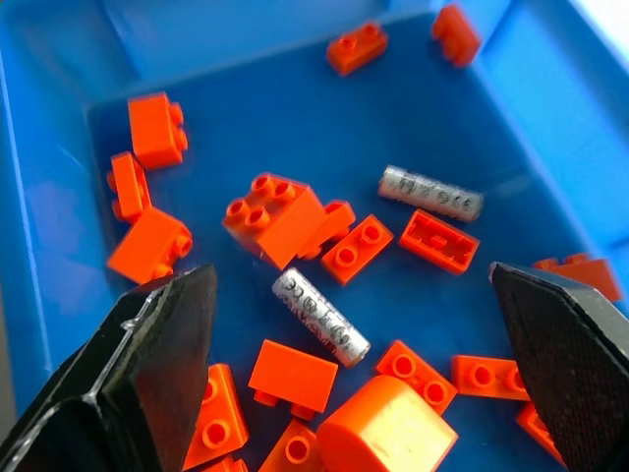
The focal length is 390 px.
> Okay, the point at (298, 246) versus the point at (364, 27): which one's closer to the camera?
point at (298, 246)
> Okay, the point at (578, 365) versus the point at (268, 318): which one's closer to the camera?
point at (578, 365)
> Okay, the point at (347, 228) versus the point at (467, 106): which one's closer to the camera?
point at (347, 228)
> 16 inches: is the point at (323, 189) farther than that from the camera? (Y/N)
N.
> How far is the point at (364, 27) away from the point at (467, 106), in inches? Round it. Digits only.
3
